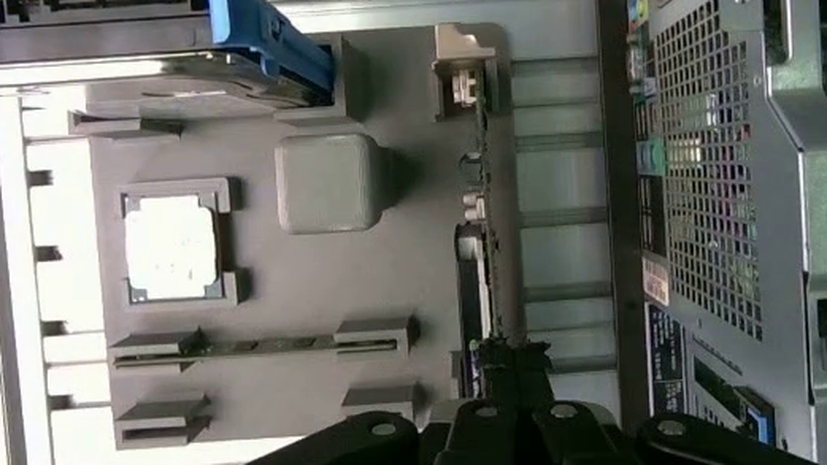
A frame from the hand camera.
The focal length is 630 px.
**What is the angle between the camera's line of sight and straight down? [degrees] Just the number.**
9

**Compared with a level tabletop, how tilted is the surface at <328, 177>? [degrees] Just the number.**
1

